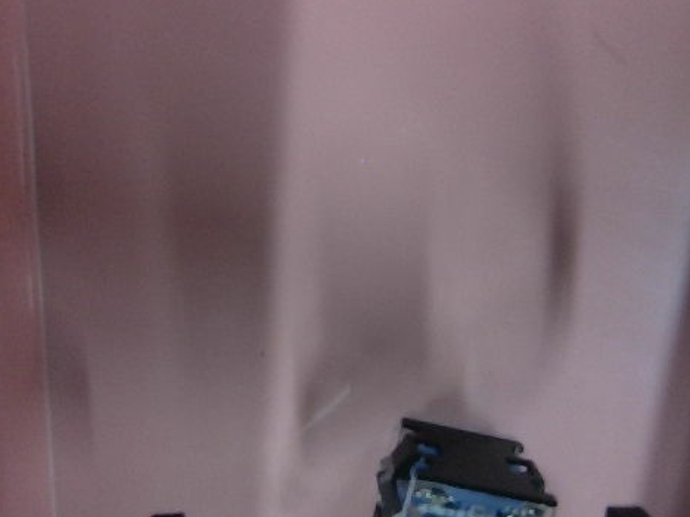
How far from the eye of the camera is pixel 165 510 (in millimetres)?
178

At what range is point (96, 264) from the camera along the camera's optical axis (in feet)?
0.526

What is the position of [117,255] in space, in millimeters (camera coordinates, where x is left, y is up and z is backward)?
(53, 1, -160)

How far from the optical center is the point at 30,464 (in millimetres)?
166

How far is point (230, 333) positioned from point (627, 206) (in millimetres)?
98

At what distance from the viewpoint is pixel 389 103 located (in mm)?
154

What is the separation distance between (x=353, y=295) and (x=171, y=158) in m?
0.053

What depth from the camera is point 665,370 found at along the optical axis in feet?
0.558

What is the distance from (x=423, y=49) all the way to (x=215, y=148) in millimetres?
51

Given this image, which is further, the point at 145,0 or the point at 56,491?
the point at 56,491

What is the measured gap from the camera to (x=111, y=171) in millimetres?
155

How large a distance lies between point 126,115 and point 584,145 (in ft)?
0.338

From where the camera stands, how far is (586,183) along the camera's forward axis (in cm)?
15.8

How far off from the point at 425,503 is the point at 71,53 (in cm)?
12.4

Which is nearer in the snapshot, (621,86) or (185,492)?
(621,86)

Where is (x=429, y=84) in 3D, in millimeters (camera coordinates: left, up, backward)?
(-19, 38, -153)

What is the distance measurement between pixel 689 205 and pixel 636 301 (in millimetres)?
25

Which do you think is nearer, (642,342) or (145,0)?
(145,0)

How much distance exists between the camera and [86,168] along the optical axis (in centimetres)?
15.5

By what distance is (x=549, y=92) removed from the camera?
15.3 cm

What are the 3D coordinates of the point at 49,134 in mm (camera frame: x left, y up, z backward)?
(66, 28, -153)
